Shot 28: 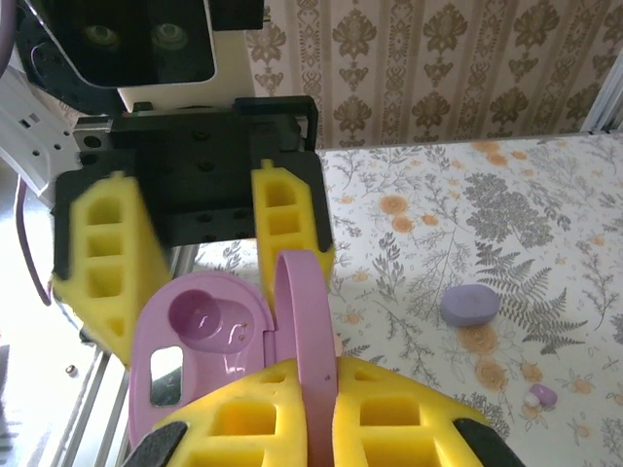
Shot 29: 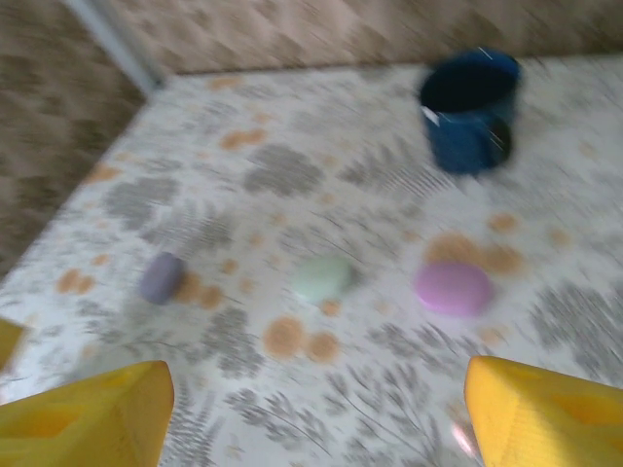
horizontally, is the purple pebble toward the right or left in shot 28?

Right.

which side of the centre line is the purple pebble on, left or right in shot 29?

Left.

